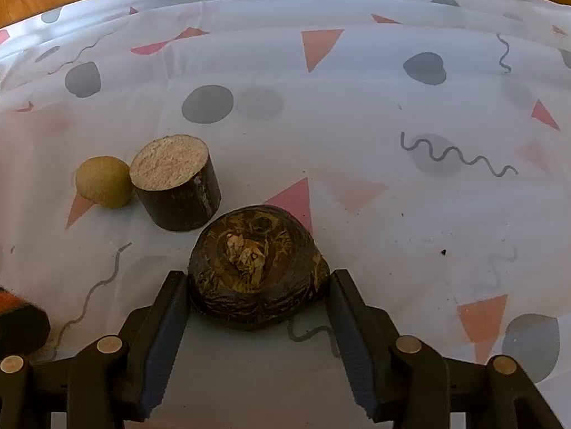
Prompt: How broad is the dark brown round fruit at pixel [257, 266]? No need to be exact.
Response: 5 cm

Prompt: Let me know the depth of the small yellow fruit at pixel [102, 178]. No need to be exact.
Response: 14 cm

